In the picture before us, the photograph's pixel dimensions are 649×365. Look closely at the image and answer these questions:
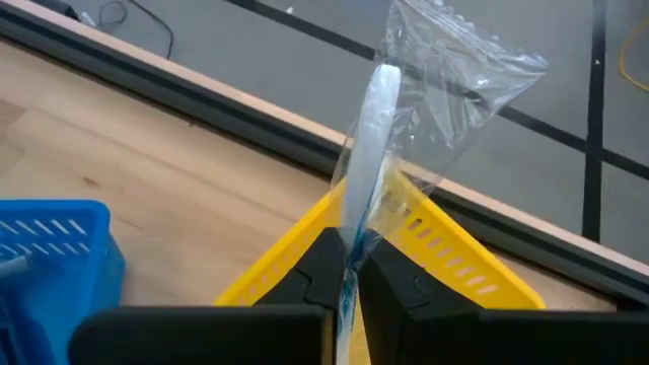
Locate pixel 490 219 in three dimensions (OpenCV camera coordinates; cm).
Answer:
(11.0, 2.3, 21.6)

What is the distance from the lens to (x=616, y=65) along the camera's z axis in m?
1.617

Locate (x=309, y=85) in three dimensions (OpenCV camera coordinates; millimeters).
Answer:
(-44, -331, 1109)

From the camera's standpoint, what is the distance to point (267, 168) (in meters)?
0.220

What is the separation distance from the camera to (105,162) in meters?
0.206

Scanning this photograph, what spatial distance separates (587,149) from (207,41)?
4.907ft

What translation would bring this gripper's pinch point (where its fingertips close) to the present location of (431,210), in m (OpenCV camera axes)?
(0.044, -0.005, 0.057)

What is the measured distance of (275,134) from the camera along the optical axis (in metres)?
0.214

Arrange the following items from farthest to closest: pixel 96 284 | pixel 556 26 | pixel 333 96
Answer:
pixel 556 26, pixel 333 96, pixel 96 284

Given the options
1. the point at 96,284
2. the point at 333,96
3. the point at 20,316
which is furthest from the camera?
the point at 333,96

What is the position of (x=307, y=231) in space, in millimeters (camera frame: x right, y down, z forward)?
(-7, 22, 152)

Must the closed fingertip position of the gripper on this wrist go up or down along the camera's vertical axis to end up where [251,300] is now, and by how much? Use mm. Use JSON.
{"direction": "down", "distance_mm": 33}

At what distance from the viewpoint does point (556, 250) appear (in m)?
0.213

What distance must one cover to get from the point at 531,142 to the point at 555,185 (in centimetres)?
18.2

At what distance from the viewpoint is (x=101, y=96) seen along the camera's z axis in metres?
0.224

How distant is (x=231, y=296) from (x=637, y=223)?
1565mm

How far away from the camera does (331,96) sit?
3.624 ft

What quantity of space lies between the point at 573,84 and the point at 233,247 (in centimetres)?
186.1

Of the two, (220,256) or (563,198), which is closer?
(220,256)

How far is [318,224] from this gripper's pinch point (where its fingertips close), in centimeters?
4.8

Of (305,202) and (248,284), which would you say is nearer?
(248,284)

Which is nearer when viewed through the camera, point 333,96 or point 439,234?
point 439,234

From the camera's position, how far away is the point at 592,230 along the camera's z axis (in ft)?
3.693

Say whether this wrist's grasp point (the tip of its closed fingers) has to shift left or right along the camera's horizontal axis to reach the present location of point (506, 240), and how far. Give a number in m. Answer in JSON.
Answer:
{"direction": "right", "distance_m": 0.110}

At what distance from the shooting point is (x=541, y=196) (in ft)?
3.746

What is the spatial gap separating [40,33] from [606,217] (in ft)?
5.063

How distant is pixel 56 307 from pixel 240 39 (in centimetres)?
114.8
